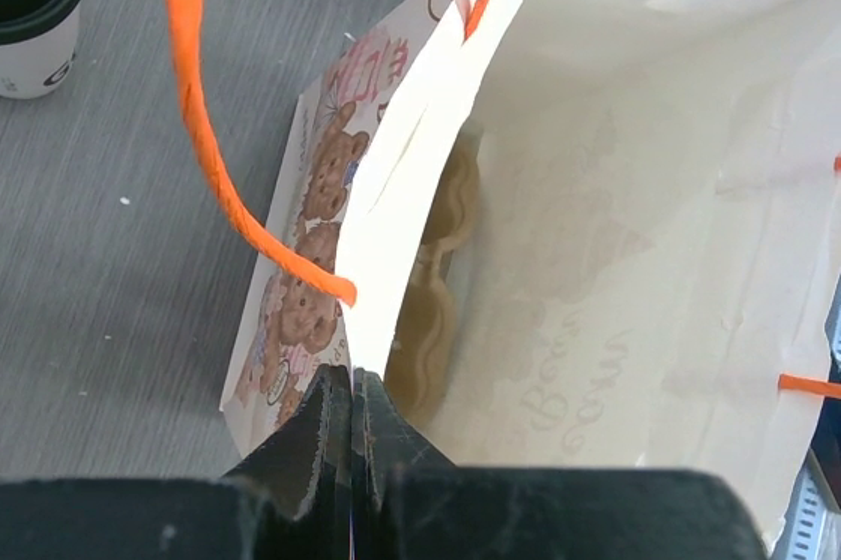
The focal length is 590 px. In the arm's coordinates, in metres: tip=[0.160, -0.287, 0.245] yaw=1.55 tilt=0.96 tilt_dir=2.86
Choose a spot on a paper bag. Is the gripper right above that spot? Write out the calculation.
Paper bag: pixel (646, 273)
Where the gripper would land: (222, 351)
Gap right in the picture: about 0.138 m
Gap up in the picture: about 0.034 m
Picture right, in the arm's axes = (cos(yaw), sin(yaw)) = (cos(1.55), sin(1.55)) = (0.021, 1.000)
Picture up, in the arm's axes = (-sin(yaw), cos(yaw)) = (-1.000, 0.021)
Move = gap right * picture right + gap up * picture up = 0.138 * (0.021, 1.000) + 0.034 * (-1.000, 0.021) = (-0.031, 0.139) m
Target = tip + move = (0.160, -0.287) + (-0.031, 0.139) = (0.129, -0.148) m
Length of the move = sqrt((-0.031)^2 + 0.139^2) = 0.142 m
Lined up (within 0.02 m)? 0.142 >= 0.02, so no
